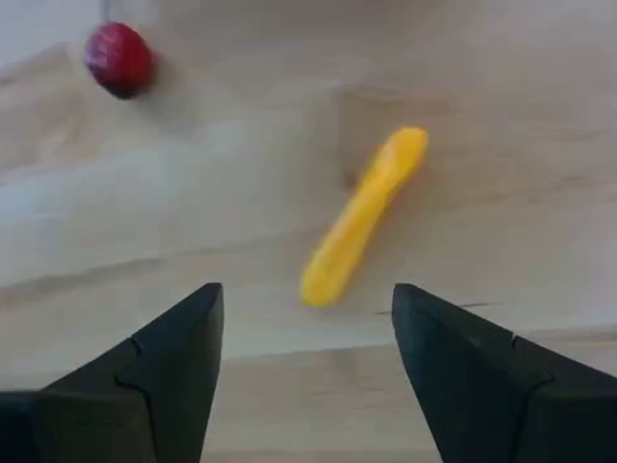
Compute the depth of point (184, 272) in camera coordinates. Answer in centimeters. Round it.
I'd estimate 16 centimeters.
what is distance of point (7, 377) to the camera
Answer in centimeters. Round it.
Approximately 20 centimeters.
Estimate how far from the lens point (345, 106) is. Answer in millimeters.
Approximately 132 millimeters.
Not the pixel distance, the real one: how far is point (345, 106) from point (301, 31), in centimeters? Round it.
It's about 3 centimeters.
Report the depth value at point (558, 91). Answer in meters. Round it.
0.12 meters or so.
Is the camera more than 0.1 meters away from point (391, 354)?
Yes.
